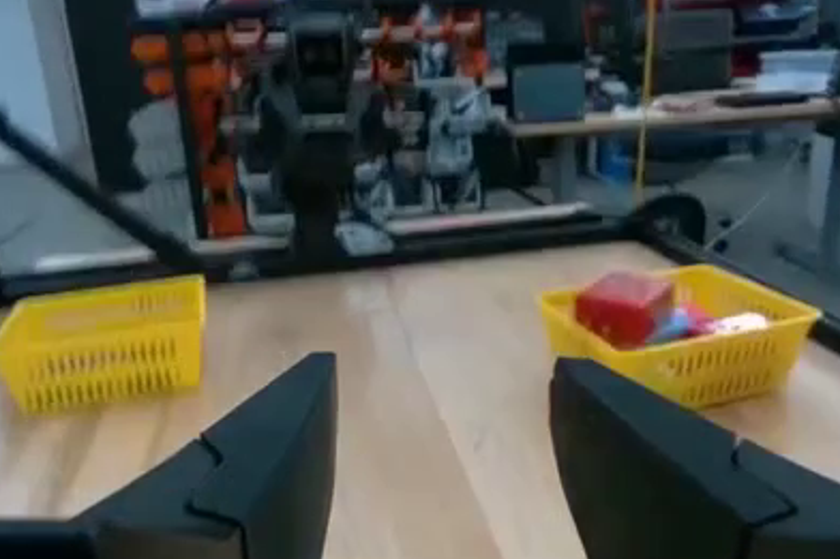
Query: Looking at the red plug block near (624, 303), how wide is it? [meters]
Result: 0.046 meters
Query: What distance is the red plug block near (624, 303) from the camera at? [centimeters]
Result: 43.8 centimeters
